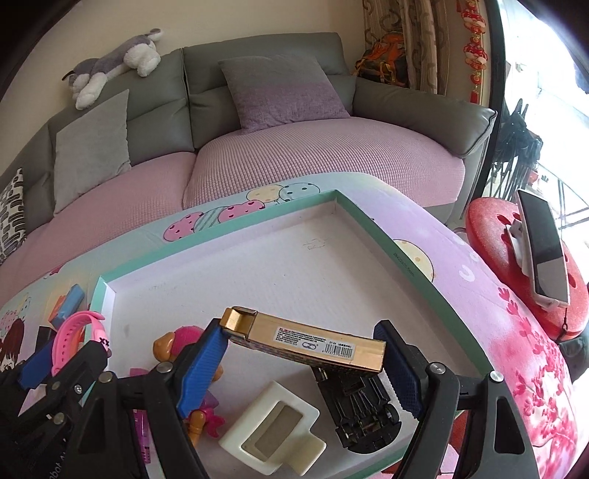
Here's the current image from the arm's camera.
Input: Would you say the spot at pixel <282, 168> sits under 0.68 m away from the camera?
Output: Yes
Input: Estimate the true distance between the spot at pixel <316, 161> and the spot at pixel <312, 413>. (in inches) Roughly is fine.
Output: 17 in
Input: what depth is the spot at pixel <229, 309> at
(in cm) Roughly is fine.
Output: 11 cm
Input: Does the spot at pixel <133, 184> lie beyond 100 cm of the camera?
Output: No
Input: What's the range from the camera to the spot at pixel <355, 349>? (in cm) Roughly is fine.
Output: 9 cm
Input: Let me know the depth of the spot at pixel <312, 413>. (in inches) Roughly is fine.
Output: 4 in
